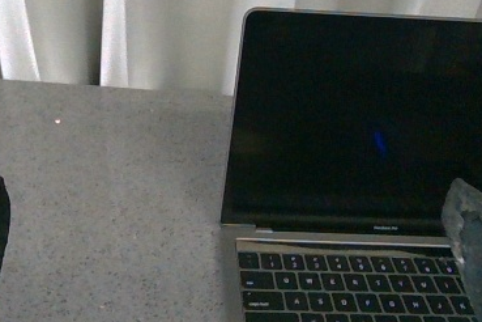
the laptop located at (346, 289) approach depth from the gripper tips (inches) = 7.9
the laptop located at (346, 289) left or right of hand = right
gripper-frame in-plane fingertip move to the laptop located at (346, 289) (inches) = 5.1 right and 10.9 down
